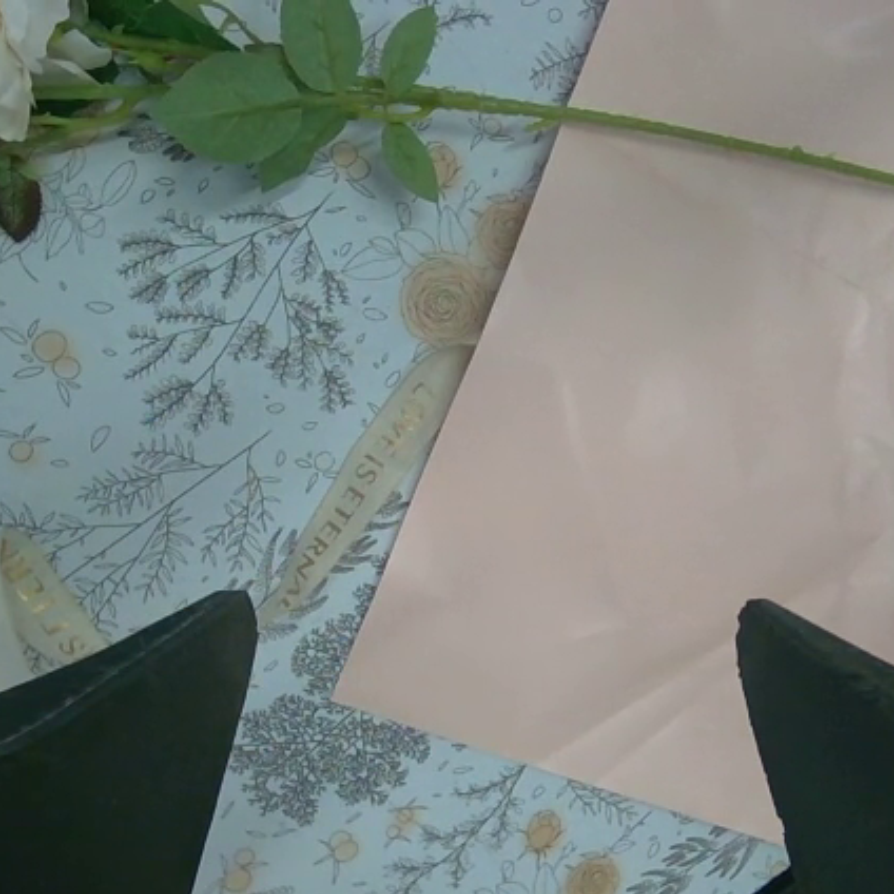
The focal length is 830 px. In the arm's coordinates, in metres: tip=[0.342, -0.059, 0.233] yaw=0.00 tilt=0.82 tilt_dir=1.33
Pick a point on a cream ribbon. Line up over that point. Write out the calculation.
Cream ribbon: pixel (3, 601)
Going straight down, the gripper lands at: (374, 515)
Gap right in the image ≈ -0.140 m
Gap up in the image ≈ -0.028 m
Image right, in the arm's axes = (cos(yaw), sin(yaw)) = (cos(0.00), sin(0.00)) = (1.000, 0.000)
Image up, in the arm's axes = (-sin(yaw), cos(yaw)) = (0.000, 1.000)
Move = gap right · image right + gap up · image up = -0.140 · (1.000, 0.000) + (-0.028) · (0.000, 1.000) = (-0.140, -0.028) m
Goal = tip + move = (0.342, -0.059) + (-0.140, -0.028) = (0.202, -0.087) m
Distance to move = √((-0.140)² + (-0.028)²) = 0.143 m
Lined up already (within 0.02 m)? 0.143 ≥ 0.02, so no
